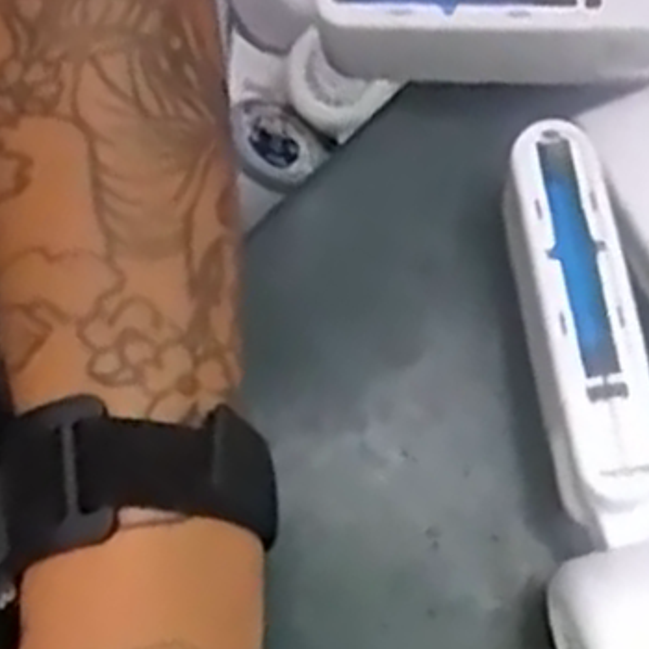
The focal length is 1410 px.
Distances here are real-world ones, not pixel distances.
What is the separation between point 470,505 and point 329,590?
47mm

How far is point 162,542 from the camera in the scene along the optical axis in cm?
31.8

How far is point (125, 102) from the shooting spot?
0.352m

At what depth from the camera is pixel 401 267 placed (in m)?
0.412

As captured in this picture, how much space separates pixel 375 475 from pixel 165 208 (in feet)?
0.333

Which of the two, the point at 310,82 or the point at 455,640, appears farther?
the point at 310,82

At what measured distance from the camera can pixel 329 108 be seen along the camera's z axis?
0.719 meters

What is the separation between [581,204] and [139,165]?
11.7cm

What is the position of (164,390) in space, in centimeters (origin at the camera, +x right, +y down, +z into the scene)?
(-3.7, 1.5, 32.9)

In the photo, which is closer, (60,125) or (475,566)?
(60,125)

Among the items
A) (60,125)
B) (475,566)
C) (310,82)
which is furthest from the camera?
(310,82)

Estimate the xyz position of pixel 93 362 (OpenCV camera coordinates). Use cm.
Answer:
(-5.4, 0.9, 32.7)

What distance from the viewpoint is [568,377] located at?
14.08 inches

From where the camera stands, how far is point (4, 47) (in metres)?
0.357

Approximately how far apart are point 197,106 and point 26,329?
7.4 centimetres

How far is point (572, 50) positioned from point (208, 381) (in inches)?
5.66

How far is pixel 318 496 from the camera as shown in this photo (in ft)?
1.283

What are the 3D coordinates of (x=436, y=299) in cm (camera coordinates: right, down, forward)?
(3.2, -0.7, 40.9)

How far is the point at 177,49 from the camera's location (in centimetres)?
36.3

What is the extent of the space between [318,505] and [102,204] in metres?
0.106

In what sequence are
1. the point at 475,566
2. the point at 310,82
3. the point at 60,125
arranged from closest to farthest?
the point at 60,125 → the point at 475,566 → the point at 310,82

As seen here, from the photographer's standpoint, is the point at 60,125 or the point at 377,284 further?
the point at 377,284

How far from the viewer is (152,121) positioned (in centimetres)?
35.5
